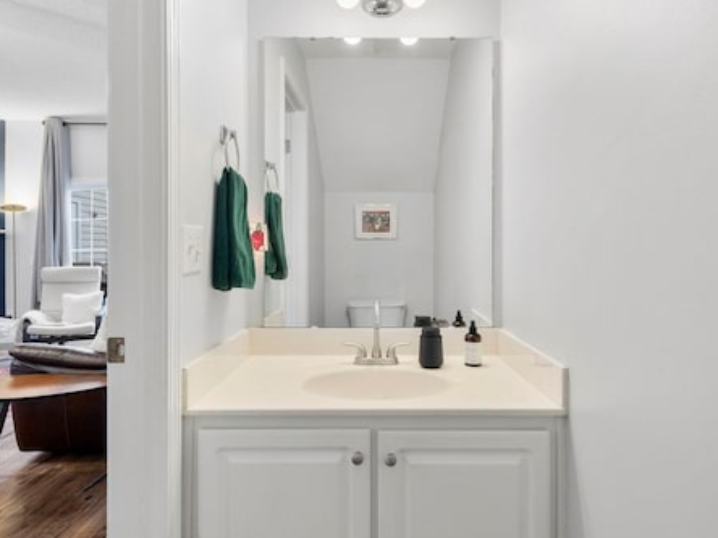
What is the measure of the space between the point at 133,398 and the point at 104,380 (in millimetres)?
1910

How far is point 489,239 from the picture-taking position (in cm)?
200

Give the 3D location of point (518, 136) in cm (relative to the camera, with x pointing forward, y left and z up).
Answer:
(178, -50, 42)

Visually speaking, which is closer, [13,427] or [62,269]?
[13,427]

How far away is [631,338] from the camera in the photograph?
0.98 metres

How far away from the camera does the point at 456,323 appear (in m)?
2.04

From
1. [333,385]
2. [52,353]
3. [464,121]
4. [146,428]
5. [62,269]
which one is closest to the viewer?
[146,428]

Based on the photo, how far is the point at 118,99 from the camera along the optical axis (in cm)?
123

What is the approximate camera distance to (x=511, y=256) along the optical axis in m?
1.85

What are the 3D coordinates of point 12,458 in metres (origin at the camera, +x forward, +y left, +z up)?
(3.13, 1.91, -1.05)

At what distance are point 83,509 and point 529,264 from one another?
217 cm

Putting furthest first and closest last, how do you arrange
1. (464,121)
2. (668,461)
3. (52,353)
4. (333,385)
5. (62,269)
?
1. (62,269)
2. (52,353)
3. (464,121)
4. (333,385)
5. (668,461)

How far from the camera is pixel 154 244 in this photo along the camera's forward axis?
122 centimetres

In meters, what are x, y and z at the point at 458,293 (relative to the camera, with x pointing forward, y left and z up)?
(2.07, -0.37, -0.09)

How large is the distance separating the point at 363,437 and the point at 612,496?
0.56m

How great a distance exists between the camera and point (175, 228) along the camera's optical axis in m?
1.28

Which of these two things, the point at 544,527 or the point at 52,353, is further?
the point at 52,353

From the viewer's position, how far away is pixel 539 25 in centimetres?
156

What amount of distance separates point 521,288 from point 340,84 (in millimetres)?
1045

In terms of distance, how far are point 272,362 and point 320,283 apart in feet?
1.21

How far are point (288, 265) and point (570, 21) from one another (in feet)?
4.05

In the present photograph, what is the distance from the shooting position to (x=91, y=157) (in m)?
6.81

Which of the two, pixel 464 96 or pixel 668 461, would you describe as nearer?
pixel 668 461
